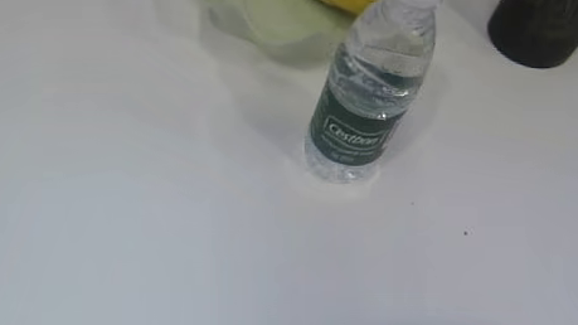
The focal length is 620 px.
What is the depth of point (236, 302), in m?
0.439
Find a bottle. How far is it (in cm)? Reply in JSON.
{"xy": [380, 63], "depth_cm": 38.4}
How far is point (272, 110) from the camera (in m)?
0.523
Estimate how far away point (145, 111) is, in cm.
51.3
